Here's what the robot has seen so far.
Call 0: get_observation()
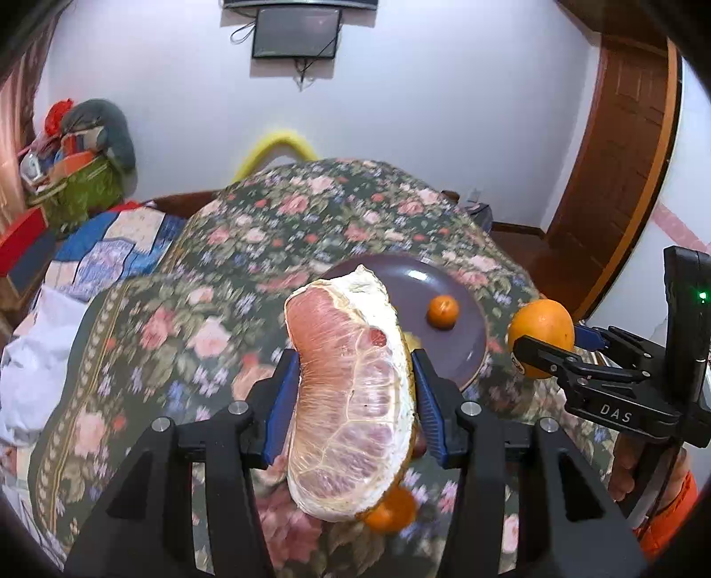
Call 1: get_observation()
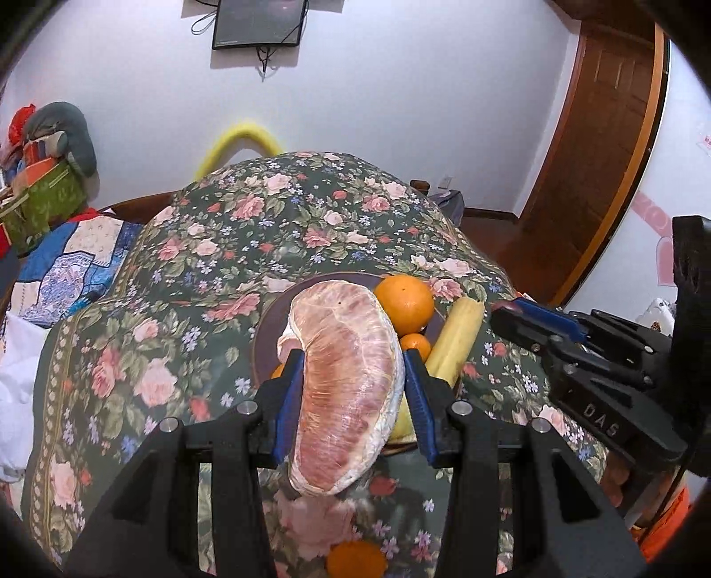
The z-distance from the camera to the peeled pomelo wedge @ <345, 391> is 9.9 centimetres.
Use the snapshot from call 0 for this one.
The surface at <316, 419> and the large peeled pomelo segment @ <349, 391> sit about 1.8 centimetres from each other.
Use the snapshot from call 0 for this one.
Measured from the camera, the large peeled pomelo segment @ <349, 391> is 9.8 centimetres away.
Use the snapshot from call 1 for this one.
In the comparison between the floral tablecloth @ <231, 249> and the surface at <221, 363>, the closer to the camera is the surface at <221, 363>.
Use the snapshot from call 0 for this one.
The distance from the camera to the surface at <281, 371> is 9.7 centimetres.
